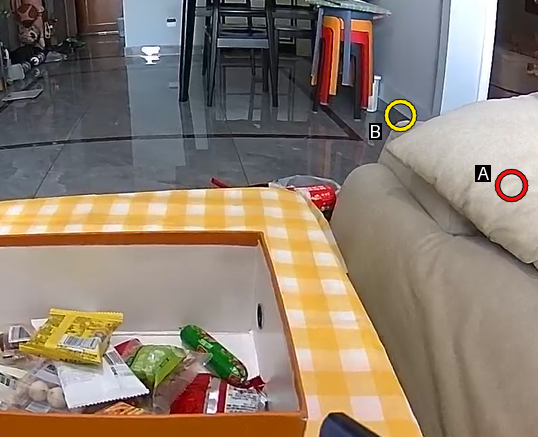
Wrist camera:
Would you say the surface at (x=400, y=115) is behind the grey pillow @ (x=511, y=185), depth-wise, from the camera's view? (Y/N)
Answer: Y
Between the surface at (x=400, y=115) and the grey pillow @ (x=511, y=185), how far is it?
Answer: 83.7 inches
